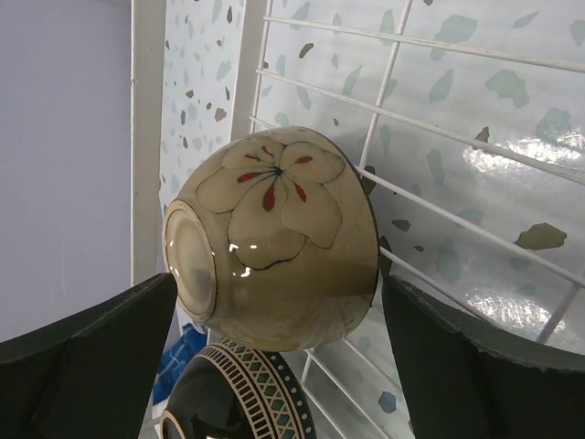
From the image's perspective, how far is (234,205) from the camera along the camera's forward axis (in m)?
0.134

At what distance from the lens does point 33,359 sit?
67 millimetres

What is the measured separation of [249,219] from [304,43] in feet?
0.494

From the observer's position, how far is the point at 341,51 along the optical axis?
8.11 inches

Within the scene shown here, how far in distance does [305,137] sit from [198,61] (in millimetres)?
240

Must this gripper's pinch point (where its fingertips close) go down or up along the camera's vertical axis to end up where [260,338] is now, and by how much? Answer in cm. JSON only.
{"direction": "down", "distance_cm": 2.4}

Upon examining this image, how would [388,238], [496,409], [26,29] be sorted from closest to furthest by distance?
[496,409] → [388,238] → [26,29]

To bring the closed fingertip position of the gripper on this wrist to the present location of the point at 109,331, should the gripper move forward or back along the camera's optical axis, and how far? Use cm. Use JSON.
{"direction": "back", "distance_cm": 5.5}

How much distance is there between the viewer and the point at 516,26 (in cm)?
13.8

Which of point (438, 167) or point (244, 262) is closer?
point (244, 262)

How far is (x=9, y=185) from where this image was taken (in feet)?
1.301

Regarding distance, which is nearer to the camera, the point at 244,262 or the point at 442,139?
the point at 244,262

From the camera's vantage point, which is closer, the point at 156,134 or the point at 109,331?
the point at 109,331

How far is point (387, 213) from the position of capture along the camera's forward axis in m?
0.198

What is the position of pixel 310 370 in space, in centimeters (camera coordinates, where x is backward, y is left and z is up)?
(-27.1, -0.9, -11.3)

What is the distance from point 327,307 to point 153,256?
0.393 ft

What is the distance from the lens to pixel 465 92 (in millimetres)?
157

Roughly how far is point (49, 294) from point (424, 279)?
1.427ft

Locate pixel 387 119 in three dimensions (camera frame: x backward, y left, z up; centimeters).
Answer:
(-19.0, -4.7, 5.5)

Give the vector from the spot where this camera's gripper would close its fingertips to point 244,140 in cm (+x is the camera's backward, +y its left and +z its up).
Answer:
(-0.8, 1.5, 6.0)

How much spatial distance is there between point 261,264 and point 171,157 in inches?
13.12

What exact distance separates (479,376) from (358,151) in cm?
15.3

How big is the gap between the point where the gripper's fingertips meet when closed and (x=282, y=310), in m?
0.015

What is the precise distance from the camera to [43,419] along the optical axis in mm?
69

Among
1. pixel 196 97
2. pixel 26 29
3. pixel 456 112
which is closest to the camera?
pixel 456 112

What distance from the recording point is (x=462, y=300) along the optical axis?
0.171 metres

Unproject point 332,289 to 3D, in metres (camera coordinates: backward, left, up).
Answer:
(-0.137, -0.013, -0.026)
